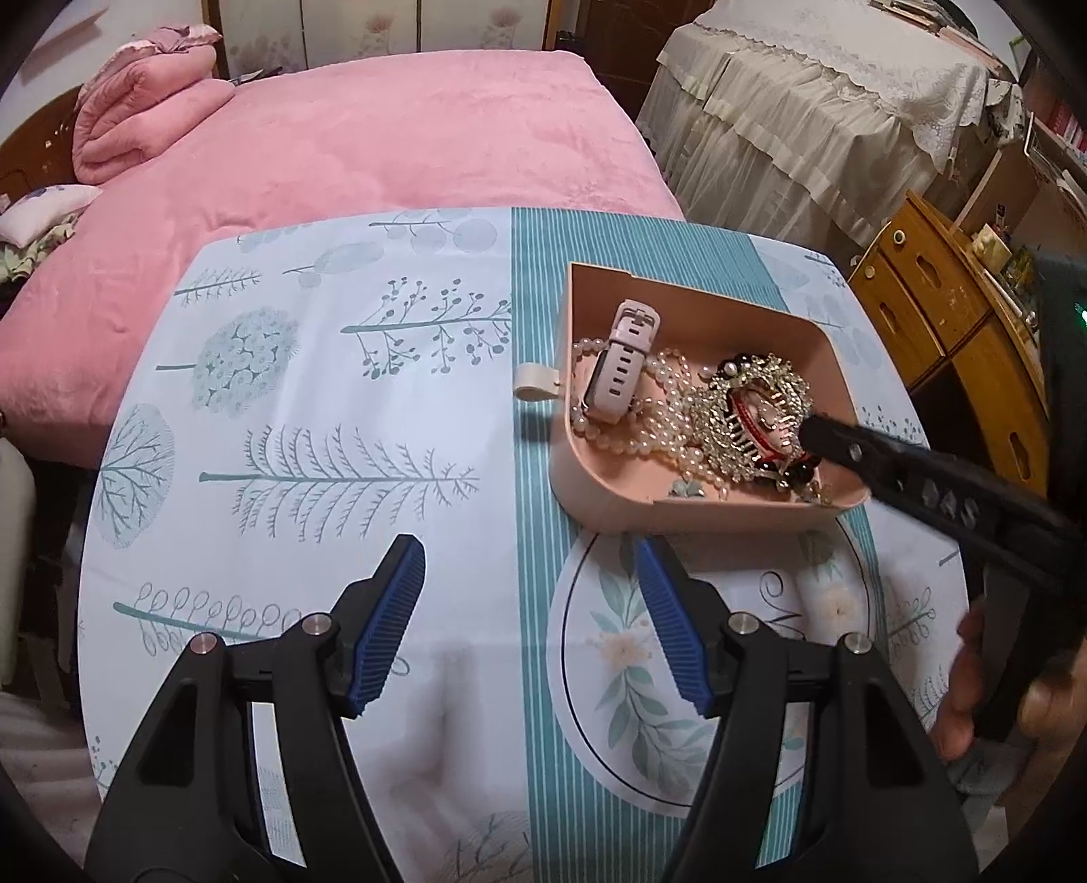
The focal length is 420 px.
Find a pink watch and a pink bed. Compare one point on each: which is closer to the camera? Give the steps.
Pink watch: at (622, 371), depth ≈ 18.0 cm
Pink bed: at (340, 157), depth ≈ 59.4 cm
Depths: 18.0 < 59.4
Closer: pink watch
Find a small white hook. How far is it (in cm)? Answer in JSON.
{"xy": [537, 384], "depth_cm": 19.4}
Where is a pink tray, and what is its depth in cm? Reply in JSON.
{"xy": [707, 507], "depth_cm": 15.6}
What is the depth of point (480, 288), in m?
0.263
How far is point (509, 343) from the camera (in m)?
0.243
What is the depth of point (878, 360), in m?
0.287
